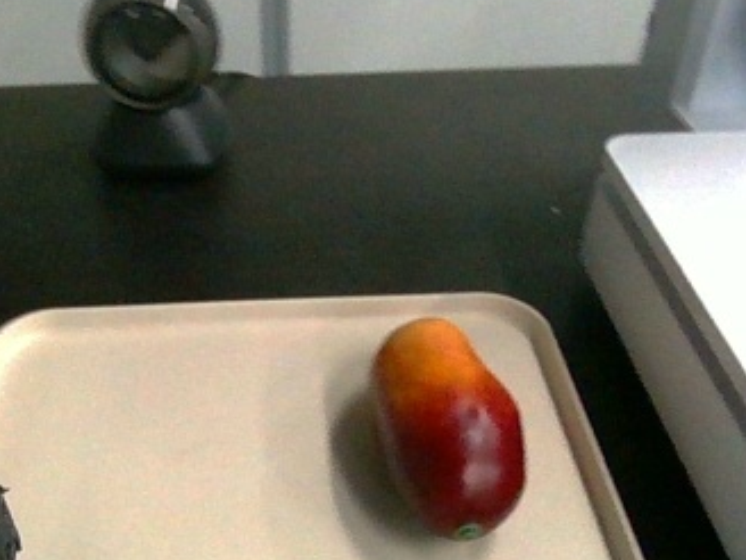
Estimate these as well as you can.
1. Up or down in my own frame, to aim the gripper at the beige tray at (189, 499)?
down
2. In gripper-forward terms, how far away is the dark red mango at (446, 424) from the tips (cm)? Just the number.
22.5
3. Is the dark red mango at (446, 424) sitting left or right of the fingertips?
right
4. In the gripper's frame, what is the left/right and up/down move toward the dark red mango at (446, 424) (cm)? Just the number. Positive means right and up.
(5.1, -16.1)
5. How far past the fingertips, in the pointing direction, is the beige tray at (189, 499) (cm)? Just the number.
24.0
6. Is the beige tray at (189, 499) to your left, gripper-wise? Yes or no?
Yes.
